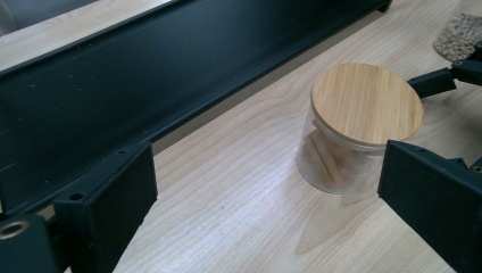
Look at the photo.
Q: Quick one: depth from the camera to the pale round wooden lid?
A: 13.8 cm
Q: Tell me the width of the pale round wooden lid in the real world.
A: 6.1 cm
